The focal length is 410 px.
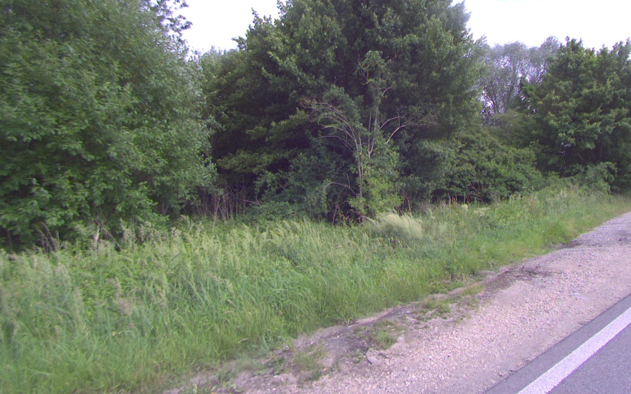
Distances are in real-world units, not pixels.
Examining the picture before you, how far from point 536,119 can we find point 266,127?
20240 millimetres

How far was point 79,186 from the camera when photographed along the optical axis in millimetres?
7207

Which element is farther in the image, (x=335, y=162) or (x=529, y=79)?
(x=529, y=79)

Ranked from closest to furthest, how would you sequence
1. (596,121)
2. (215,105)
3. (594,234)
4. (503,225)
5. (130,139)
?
(130,139)
(503,225)
(594,234)
(215,105)
(596,121)

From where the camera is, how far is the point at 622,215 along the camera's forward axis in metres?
16.7

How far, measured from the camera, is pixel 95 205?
7.88m

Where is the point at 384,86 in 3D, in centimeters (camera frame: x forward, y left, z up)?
(1171, -200, 311)

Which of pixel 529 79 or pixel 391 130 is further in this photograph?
pixel 529 79

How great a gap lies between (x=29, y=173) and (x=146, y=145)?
2.02 metres

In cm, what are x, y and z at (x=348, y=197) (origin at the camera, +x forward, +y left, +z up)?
(1126, -93, -1)

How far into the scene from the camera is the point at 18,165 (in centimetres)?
675

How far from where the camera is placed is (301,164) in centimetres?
1278

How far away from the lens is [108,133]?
732 cm

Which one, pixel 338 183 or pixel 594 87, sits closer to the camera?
pixel 338 183

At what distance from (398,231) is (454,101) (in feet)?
23.8

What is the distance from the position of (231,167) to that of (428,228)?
8177 millimetres

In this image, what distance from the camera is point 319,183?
40.8 ft

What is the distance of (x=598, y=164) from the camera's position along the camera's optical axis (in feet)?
77.8

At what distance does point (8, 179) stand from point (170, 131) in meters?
2.97

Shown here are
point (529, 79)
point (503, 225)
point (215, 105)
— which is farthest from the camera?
point (529, 79)

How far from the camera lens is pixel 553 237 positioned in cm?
1059

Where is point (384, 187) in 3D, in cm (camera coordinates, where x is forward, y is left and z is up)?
(1135, -192, 25)

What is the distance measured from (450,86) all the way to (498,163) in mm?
8087
